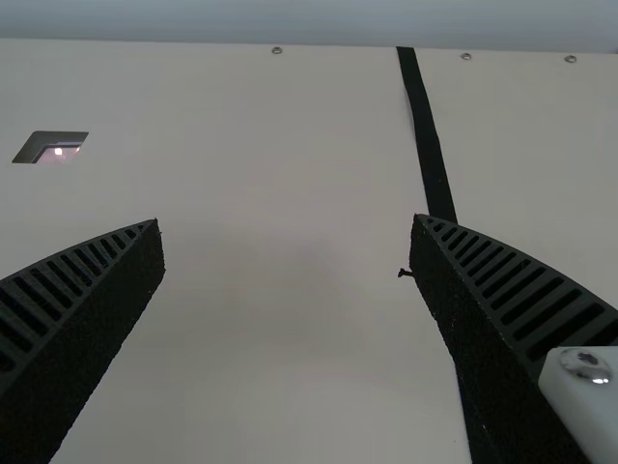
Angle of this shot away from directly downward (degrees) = 36
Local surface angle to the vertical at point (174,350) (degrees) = 90
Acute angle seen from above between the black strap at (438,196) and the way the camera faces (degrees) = 2
